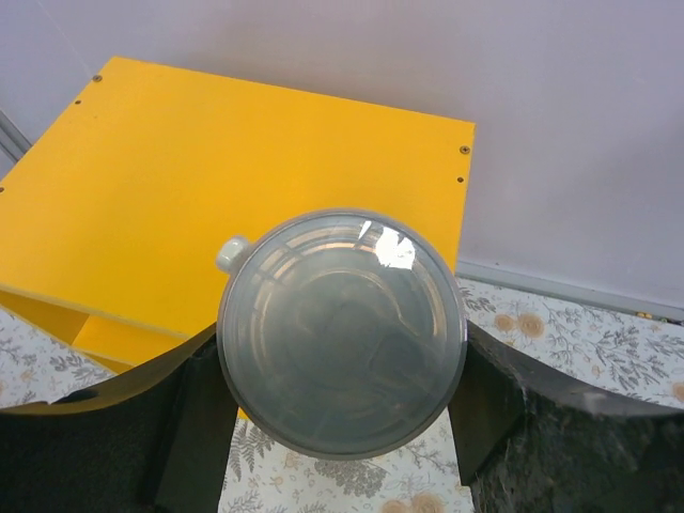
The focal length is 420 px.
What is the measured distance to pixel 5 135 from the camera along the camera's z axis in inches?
26.55

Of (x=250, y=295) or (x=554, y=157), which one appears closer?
(x=250, y=295)

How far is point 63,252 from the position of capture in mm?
283

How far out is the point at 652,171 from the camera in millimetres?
462

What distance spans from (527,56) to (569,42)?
0.035 metres

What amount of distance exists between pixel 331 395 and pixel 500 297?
0.602 metres

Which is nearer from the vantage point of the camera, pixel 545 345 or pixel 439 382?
pixel 439 382

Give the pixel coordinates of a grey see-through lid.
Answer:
(342, 332)

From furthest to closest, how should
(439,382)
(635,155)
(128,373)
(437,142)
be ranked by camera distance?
(635,155) > (437,142) > (439,382) > (128,373)

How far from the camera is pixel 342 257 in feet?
0.366

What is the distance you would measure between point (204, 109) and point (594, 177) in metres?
0.436

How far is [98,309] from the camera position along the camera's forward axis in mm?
264

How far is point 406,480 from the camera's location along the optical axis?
0.527 m

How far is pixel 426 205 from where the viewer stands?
312mm

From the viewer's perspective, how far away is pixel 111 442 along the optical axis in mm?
60

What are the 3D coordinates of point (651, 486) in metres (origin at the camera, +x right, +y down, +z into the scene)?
(0.034, 0.025, 0.046)

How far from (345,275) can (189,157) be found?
266mm

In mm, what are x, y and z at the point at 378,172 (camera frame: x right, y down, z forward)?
(26, -70, 328)
